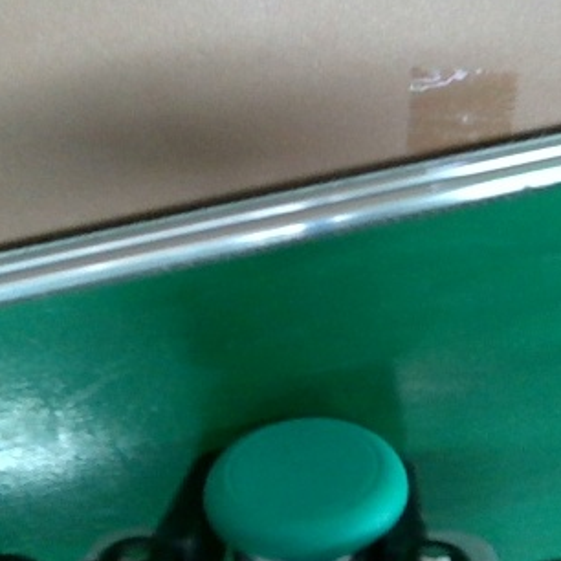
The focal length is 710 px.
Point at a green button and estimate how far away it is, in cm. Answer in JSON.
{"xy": [301, 494], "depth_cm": 12.8}
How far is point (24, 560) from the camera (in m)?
0.114
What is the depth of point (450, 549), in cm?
11.7
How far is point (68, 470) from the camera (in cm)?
15.0
